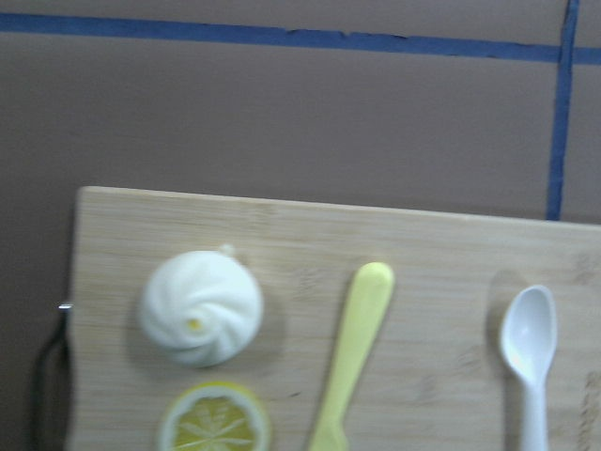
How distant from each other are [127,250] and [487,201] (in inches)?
8.22

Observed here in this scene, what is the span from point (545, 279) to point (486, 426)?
93mm

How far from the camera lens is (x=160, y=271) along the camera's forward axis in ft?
0.708

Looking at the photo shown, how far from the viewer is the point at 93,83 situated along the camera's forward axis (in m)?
0.237

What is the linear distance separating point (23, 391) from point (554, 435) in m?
0.314

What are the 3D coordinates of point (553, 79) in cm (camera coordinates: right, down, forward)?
(15.1, -8.9, 26.1)

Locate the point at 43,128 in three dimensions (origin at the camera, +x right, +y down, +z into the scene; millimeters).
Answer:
(-140, -54, 236)

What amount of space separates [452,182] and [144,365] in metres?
0.204

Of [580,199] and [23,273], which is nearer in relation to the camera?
[23,273]

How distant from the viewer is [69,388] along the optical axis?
249 millimetres

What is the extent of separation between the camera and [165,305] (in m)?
0.204

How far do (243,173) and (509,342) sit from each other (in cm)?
18.2

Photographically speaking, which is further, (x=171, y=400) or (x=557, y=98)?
(x=557, y=98)

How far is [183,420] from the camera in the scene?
0.775 ft

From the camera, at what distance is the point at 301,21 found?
0.244m

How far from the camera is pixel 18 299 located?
24.3cm

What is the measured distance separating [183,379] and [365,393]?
0.103 metres

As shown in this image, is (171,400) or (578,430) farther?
(578,430)

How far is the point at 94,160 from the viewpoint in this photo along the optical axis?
0.240 m

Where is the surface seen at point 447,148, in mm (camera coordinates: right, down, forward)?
(86, -47, 258)

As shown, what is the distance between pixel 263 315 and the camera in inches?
9.47
